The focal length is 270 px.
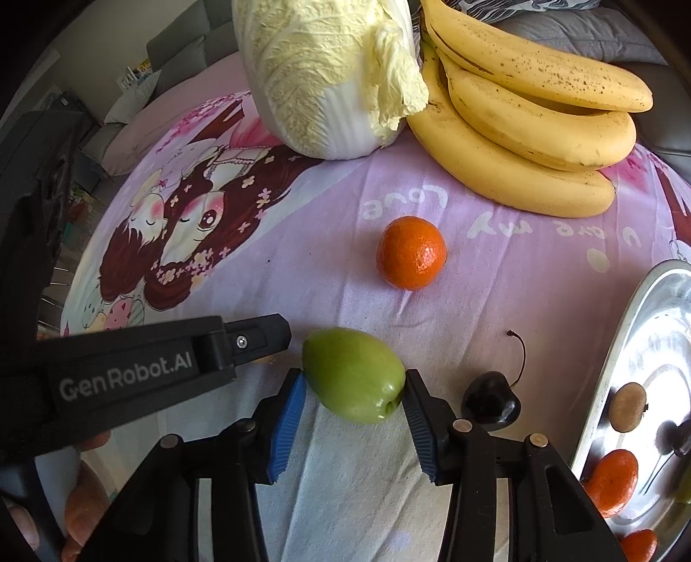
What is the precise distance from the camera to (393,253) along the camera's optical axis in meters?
0.12

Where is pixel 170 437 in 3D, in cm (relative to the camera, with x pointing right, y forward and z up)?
(-5.8, 6.3, -4.3)

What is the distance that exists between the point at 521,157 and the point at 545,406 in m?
0.14

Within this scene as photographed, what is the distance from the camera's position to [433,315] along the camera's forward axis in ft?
0.43

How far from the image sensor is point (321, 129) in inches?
5.53

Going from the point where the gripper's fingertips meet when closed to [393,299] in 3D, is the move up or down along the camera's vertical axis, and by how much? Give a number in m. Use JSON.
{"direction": "up", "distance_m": 0.039}

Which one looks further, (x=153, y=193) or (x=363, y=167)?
(x=153, y=193)

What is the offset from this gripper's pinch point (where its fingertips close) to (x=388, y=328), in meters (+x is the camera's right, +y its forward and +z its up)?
(0.019, 0.008, 0.024)

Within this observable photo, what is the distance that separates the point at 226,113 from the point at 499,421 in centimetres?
47.0

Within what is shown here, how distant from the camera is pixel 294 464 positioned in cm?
12.3

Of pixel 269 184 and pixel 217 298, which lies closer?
pixel 217 298

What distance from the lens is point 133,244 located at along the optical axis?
237mm

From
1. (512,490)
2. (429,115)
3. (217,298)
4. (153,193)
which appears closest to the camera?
(512,490)

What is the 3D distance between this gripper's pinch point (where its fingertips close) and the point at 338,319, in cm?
3.3

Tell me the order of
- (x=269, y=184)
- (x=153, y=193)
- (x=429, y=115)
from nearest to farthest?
(x=429, y=115), (x=269, y=184), (x=153, y=193)

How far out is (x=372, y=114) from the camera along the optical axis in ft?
0.42

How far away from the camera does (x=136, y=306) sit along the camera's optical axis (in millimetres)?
203

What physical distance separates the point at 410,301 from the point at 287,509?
0.448 ft

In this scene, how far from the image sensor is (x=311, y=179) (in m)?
0.19

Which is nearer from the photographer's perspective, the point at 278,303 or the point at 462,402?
the point at 462,402

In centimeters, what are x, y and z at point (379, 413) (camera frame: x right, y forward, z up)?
(1.2, 10.3, -4.5)

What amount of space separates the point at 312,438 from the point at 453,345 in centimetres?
8.7

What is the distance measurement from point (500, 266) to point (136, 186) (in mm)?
481

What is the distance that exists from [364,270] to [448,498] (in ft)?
0.43

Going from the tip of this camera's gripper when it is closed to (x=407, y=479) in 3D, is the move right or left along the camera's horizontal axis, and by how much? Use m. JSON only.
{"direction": "right", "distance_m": 0.027}

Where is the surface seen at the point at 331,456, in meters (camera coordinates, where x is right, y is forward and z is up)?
(-0.010, 0.121, -0.078)

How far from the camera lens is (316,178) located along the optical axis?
0.18m
